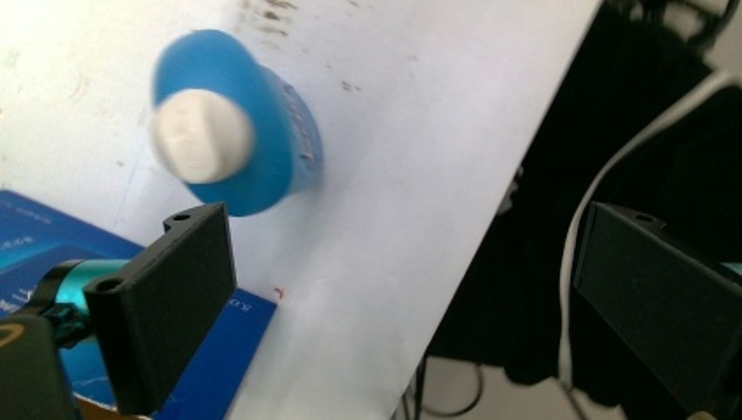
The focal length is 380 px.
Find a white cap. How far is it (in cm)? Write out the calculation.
Position in the image: (202, 135)
Edge pixels: (202, 90), (202, 182)
Size in pixels = 182 - 90 = 92 px
Actual size ≈ 3.3 cm
Depth = focal length * actual size / size in pixels = 380 * 3.3 / 92 = 13.6 cm
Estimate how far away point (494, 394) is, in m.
1.115
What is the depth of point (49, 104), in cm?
30.4
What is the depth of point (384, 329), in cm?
34.9
